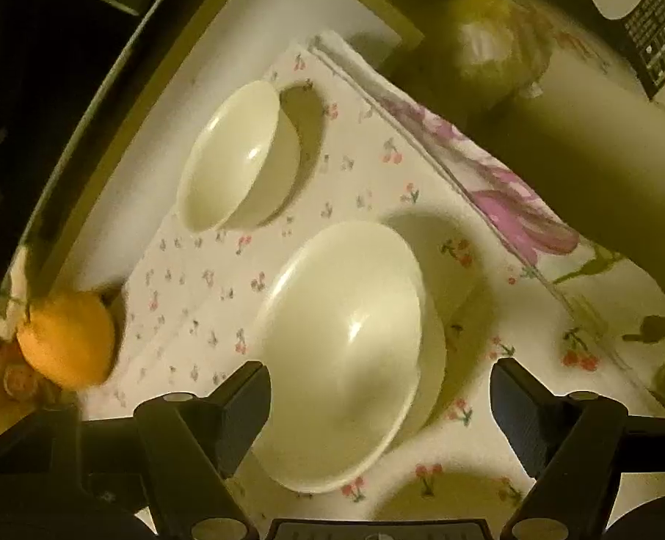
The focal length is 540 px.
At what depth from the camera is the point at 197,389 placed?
36.2cm

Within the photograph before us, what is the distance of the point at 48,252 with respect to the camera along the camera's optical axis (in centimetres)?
50.0

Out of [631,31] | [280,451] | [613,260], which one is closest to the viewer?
[613,260]

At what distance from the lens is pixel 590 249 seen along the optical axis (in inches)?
8.16

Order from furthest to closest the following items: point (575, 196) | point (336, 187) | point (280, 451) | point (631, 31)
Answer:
point (575, 196)
point (631, 31)
point (336, 187)
point (280, 451)

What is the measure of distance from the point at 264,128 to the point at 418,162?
0.487 ft

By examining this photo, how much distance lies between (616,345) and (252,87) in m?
0.286

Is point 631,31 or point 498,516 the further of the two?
point 631,31

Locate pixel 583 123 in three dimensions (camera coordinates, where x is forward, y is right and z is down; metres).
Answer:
(0.554, 0.282, -0.164)

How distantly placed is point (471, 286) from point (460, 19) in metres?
0.470

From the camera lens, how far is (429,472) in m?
0.212

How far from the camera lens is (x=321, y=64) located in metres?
0.373

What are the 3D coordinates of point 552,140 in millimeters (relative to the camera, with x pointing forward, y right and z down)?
(581, 252, -148)

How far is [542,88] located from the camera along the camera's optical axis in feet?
2.004

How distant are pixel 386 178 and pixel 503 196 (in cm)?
6.9

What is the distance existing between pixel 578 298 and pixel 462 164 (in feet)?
0.330

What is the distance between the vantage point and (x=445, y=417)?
0.705 feet

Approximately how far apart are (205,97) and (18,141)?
0.170 meters

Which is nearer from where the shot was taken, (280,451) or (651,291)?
(651,291)

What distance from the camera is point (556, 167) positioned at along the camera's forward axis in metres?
0.568

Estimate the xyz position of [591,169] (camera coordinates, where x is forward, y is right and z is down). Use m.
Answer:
(0.533, 0.278, -0.107)

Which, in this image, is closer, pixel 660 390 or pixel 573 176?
pixel 660 390

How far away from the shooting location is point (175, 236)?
464 millimetres
